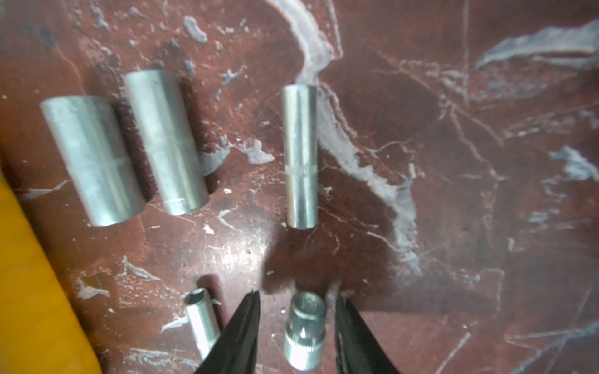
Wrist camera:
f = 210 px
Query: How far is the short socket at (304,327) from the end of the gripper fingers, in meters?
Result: 0.009 meters.
